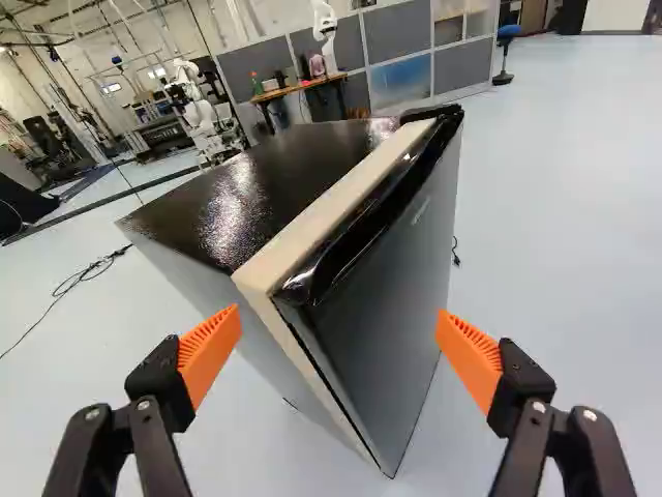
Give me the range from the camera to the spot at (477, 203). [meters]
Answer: 1.556
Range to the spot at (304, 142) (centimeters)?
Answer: 49.6
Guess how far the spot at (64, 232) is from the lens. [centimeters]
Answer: 282.2
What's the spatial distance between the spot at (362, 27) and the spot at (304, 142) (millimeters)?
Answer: 3325
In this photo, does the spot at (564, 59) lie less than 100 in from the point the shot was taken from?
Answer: Nope.
